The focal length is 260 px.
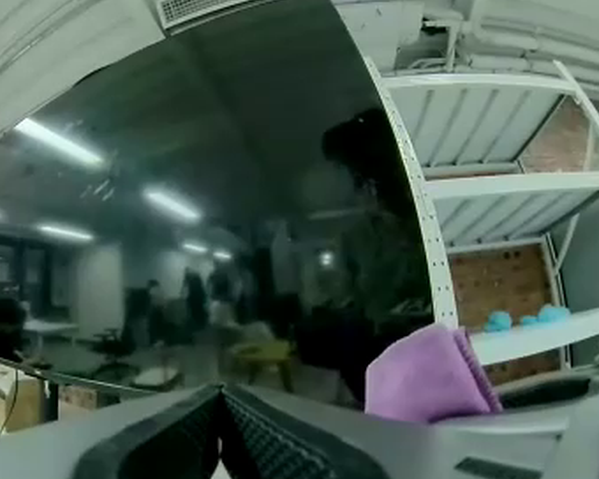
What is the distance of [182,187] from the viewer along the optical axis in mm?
356

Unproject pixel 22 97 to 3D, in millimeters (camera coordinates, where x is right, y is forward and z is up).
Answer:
(-1989, 1190, 1185)

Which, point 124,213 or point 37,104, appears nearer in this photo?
point 124,213

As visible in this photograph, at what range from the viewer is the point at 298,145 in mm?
362

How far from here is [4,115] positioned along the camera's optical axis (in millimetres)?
1245

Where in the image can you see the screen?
(215, 208)

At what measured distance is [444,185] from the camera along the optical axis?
753mm

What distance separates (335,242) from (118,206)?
0.330 metres

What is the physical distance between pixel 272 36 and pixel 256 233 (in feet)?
1.215

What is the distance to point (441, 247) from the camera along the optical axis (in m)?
0.719

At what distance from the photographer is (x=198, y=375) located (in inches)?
11.53

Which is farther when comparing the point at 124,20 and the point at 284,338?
the point at 124,20

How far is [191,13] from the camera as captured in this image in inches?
34.14

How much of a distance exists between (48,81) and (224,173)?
6.751 feet

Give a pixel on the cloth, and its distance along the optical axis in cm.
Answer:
(432, 370), 12.5 cm

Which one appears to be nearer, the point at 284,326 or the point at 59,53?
the point at 284,326

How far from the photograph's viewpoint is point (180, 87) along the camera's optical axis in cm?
40.8

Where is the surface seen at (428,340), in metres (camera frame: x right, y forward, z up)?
(0.068, 0.132, -0.049)

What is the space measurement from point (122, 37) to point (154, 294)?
1654 millimetres
